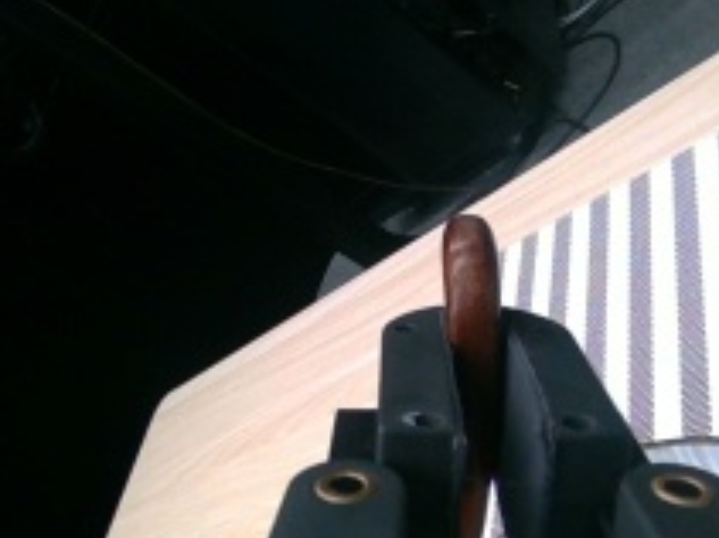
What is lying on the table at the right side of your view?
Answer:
A striped cloth or mat
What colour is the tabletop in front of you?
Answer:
The tabletop is a light, pale wood colour.
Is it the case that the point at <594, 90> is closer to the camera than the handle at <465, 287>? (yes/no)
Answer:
no
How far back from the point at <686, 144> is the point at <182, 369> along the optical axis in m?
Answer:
1.13
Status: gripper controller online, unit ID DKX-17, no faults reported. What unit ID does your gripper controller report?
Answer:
The gripper controller reports unit ID DKX-17.
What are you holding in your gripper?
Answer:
A reddish-brown, rounded, handle-like object
